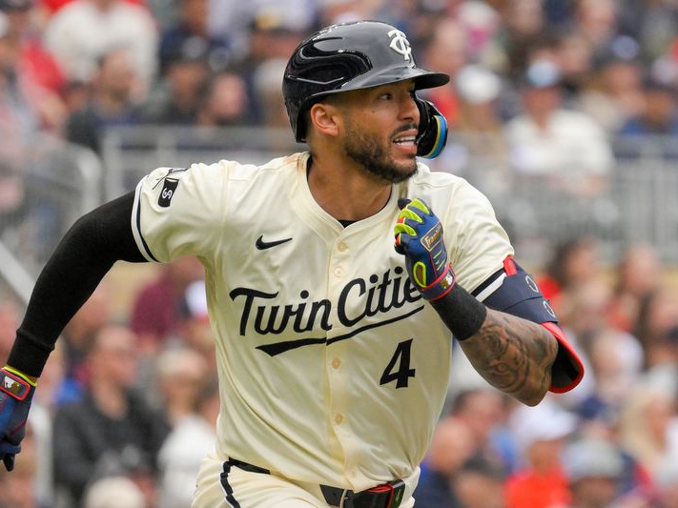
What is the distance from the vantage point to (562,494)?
1768cm

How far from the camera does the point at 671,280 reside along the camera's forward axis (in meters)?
22.9

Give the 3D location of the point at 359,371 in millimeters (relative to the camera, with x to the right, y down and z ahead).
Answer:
(61, 360, 9204)

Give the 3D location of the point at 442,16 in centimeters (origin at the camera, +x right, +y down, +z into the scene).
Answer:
(85, -195, 2466)

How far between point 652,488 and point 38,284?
8997mm

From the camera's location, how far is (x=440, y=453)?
671 inches

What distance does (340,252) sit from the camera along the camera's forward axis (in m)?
9.25

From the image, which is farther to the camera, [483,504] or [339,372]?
[483,504]

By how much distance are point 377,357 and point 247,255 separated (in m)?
0.51

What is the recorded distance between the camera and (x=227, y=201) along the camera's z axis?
364 inches

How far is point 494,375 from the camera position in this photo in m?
8.74

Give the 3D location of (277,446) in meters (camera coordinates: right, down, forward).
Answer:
(-0.19, 0.60, 9.32)

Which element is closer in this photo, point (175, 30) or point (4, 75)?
point (4, 75)

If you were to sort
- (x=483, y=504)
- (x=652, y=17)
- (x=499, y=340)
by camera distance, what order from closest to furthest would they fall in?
(x=499, y=340) < (x=483, y=504) < (x=652, y=17)

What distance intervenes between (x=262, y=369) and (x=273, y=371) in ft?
0.17

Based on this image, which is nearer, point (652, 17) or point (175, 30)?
point (175, 30)

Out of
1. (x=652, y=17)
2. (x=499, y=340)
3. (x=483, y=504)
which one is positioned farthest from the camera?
(x=652, y=17)

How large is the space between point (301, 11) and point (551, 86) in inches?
82.4

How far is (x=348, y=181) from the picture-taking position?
9414 mm

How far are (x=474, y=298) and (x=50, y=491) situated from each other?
770cm

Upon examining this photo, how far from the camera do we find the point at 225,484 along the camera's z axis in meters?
9.39

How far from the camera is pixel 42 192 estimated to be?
18039mm

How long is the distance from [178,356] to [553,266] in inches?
188
